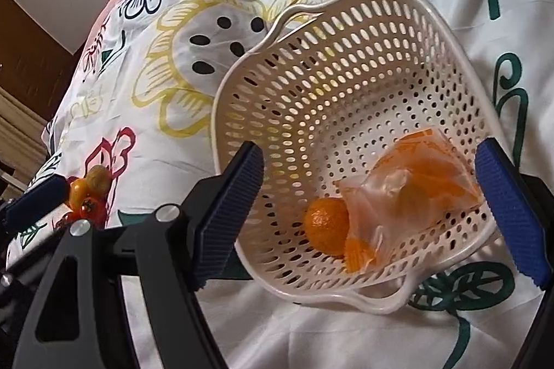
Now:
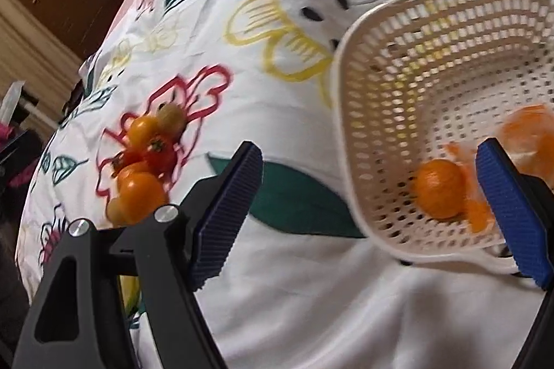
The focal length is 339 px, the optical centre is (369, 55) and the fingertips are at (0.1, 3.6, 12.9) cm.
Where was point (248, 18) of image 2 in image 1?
[148, 80]
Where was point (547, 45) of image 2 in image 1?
[426, 65]
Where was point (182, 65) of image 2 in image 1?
[106, 128]
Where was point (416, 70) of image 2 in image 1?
[302, 110]
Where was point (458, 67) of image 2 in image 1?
[342, 101]
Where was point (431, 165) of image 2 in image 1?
[316, 204]
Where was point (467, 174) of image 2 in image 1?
[349, 211]
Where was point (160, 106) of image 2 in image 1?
[92, 168]
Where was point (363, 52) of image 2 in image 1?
[239, 102]
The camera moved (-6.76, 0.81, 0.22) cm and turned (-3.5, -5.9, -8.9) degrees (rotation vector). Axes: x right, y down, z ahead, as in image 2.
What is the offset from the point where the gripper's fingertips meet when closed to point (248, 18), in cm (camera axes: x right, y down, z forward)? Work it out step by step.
Match in image 1: (148, 80)
Lens distortion: too large to triangulate
Estimated depth ≈ 26.9 cm
Right of the camera ≈ -10.1 cm
Down from the camera ≈ -3.0 cm
Offset = (right, down, depth) − fingertips = (-10.1, -3.0, 26.9) − (0.1, 3.6, 12.9) = (-10.2, -6.6, 14.0) cm
Between the fingers? no
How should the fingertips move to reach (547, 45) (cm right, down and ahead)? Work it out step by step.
Match in image 1: (426, 65)
Lens distortion: too large to triangulate
Estimated depth ≈ 22.1 cm
Right of the camera ≈ 12.9 cm
Down from the camera ≈ -0.7 cm
Offset = (right, down, depth) − fingertips = (12.9, -0.7, 22.1) − (0.1, 3.6, 12.9) = (12.8, -4.3, 9.2) cm
Between the fingers? no
